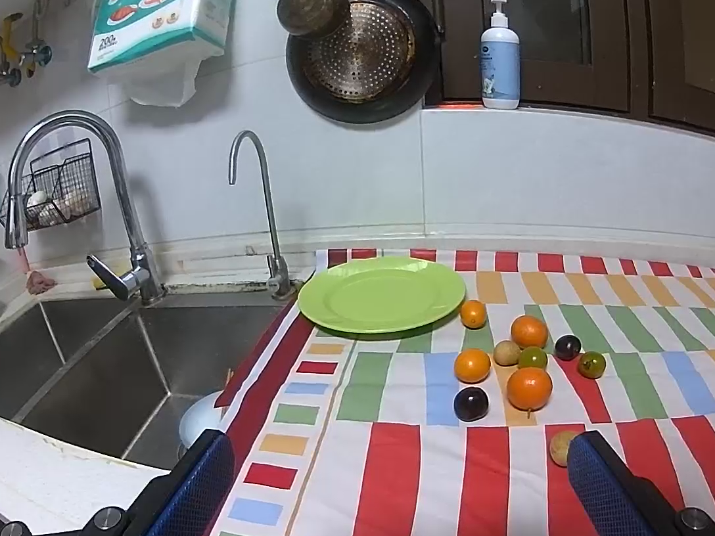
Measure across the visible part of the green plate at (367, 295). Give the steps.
Physical span ≈ 21.6 cm
Edges: (298, 295), (464, 295)
Apparent span = 464 - 298 = 166 px
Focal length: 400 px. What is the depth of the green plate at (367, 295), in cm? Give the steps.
Distance = focal length × physical span / apparent span = 400 × 21.6 / 166 = 52.0 cm
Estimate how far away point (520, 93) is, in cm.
54.1
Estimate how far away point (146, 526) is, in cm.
6.3
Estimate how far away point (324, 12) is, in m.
0.407
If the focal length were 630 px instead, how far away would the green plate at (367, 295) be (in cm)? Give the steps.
Distance = focal length × physical span / apparent span = 630 × 21.6 / 166 = 82.0 cm
